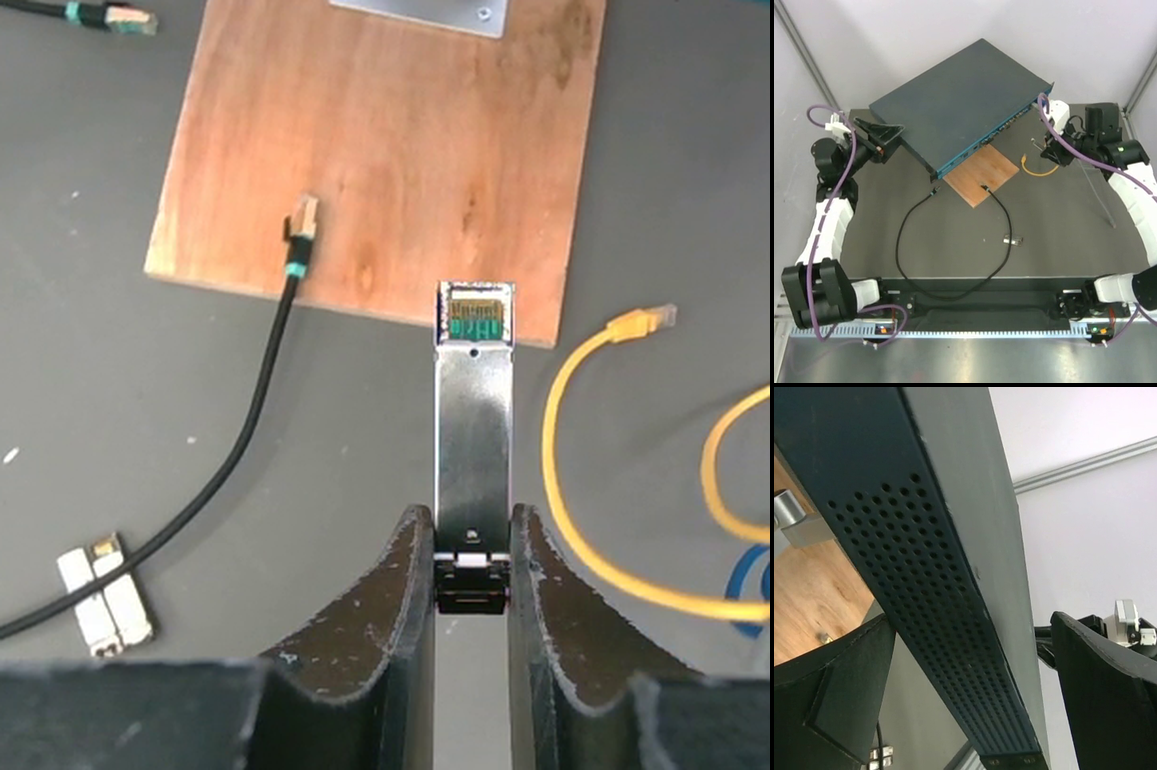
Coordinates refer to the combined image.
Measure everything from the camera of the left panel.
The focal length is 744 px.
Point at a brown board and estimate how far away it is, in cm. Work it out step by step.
Position in the image: (385, 131)
Endpoints: (187, 87), (583, 157)
Apparent size = √((583 - 187)² + (157 - 87)²) = 402 px
Physical size ≈ 22.1 cm
Distance from the camera = focal length · physical size / apparent size = 744 · 22.1 / 402 = 40.9 cm
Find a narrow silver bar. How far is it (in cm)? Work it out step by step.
Position in the image: (473, 414)
Endpoints: (472, 614), (475, 283)
Apparent size = √((475 - 472)² + (614 - 283)²) = 331 px
Physical size ≈ 5.6 cm
Distance from the camera = focal length · physical size / apparent size = 744 · 5.6 / 331 = 12.6 cm
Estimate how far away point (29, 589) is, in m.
0.371
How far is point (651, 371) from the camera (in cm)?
42.2
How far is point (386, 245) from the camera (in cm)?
40.2
